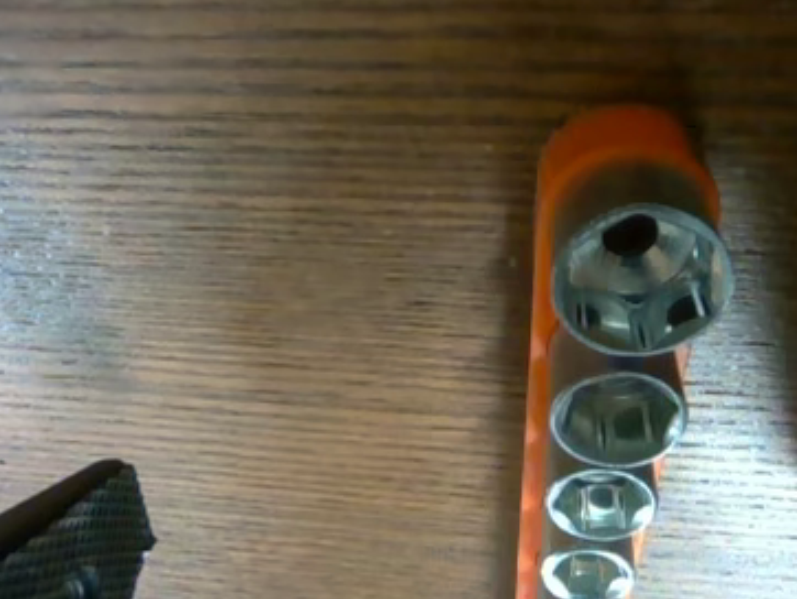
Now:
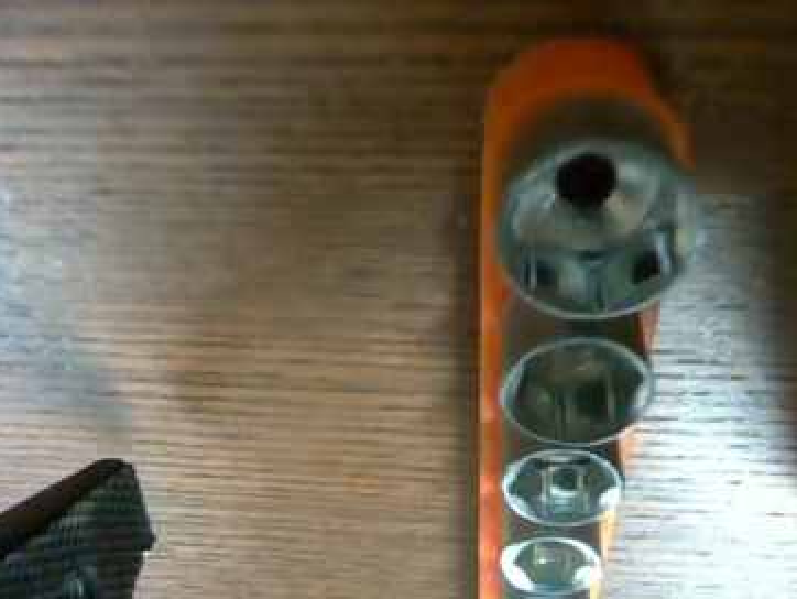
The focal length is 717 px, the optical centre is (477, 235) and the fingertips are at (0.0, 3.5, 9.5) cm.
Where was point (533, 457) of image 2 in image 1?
[575, 476]
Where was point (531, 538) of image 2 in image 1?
[570, 550]
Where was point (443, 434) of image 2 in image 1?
[486, 454]
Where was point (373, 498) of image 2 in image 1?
[418, 512]
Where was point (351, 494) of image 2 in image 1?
[398, 507]
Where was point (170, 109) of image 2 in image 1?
[260, 157]
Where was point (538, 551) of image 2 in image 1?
[575, 564]
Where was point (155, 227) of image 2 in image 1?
[237, 260]
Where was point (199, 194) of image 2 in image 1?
[279, 232]
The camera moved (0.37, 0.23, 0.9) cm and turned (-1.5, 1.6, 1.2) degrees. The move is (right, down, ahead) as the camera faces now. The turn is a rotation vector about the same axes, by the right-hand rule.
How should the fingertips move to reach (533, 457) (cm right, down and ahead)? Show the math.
In image 1: (575, 476)
Lens distortion: small
With the camera's turn undone = (575, 476) rotated by (1.5, -1.6, -1.2) degrees = (559, 453)
Parallax in x = 559 - 533 = 26 px
Pixels from centre = 559 - 477 = 82 px
Depth = (focal length × move right - pixels from centre × move ahead) / parallax = (717 × 0.37 - 82 × 0.9) / 26 = (265.29 - 73.8) / 26 = 191.49 / 26 = 7.4 cm
Right of the camera = (x - centre x) × depth / focal length = (533 - 477) × 7.4 / 717 = 0.6 cm
Down from the camera = (y - centre y) × depth / focal length = (457 - 235) × 7.4 / 717 = 2.3 cm
From the fingertips = (right, down, depth) - fingertips = (0.6, 2.3, 7.4) - (0.0, 3.5, 9.5) = (0.6, -1.2, -2.1) cm
Would closing now pinch that exact spot? no
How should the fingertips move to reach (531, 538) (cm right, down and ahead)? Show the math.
In image 1: (570, 550)
Lens distortion: small
With the camera's turn undone = (570, 550) rotated by (1.5, -1.6, -1.2) degrees = (555, 525)
Parallax in x = 555 - 531 = 24 px
Pixels from centre = 555 - 477 = 78 px
Depth = (focal length × move right - pixels from centre × move ahead) / parallax = (717 × 0.37 - 78 × 0.9) / 24 = (265.29 - 70.2) / 24 = 195.09 / 24 = 8.1 cm
Right of the camera = (x - centre x) × depth / focal length = (531 - 477) × 8.1 / 717 = 0.6 cm
Down from the camera = (y - centre y) × depth / focal length = (538 - 235) × 8.1 / 717 = 3.4 cm
From the fingertips = (right, down, depth) - fingertips = (0.6, 3.4, 8.1) - (0.0, 3.5, 9.5) = (0.6, -0.1, -1.4) cm
Would closing now pinch that exact spot? yes
